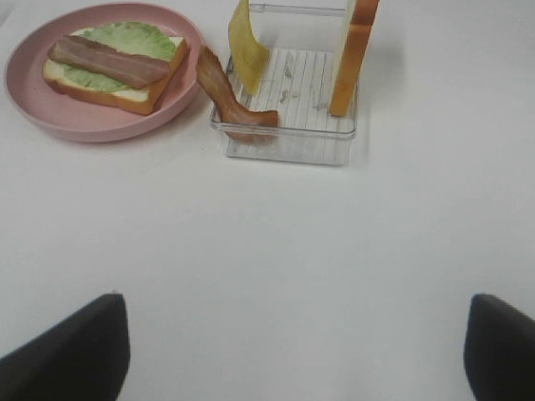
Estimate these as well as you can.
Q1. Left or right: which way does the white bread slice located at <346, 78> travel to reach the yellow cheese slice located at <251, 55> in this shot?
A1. left

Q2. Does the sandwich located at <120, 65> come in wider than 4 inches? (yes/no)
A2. Yes.

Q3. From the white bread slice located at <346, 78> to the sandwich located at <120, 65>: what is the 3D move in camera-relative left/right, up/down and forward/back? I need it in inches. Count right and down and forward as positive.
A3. (-8.8, -0.9, 1.4)

